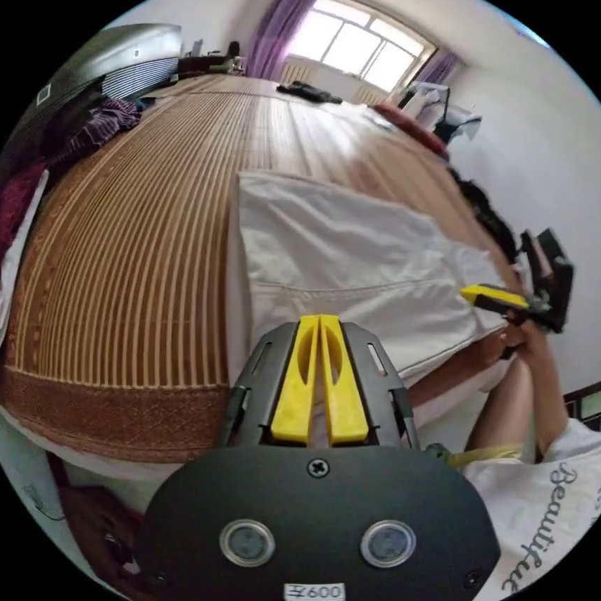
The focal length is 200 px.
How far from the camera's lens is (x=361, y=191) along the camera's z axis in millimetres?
425

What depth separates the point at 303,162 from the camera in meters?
0.413

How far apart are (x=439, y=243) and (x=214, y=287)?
1.377ft

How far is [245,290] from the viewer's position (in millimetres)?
189

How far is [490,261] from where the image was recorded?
0.558 metres

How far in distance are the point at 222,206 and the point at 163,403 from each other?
0.872 feet

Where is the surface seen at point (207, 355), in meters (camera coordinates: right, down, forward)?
(-0.093, 0.052, 0.180)

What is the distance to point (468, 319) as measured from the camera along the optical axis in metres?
0.291

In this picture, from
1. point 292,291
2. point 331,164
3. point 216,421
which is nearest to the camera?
point 216,421

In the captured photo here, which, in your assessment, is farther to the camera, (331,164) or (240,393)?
(331,164)

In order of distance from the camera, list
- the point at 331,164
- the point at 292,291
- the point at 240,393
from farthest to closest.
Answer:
the point at 331,164, the point at 292,291, the point at 240,393

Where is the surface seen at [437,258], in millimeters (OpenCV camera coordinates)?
(259, -86, 322)

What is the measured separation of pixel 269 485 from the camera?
38 mm

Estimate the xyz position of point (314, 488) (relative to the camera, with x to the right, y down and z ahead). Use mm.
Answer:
(3, 49, 37)

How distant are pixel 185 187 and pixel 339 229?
10.11 inches

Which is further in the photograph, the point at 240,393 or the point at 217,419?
the point at 217,419

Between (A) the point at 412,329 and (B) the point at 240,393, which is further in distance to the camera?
(A) the point at 412,329

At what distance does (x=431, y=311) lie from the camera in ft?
0.884

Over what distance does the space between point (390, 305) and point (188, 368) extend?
0.247m

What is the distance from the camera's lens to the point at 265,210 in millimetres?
236

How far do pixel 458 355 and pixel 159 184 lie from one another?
61.3 centimetres

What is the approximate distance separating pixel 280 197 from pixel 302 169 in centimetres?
21.3

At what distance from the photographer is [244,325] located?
17.8 centimetres
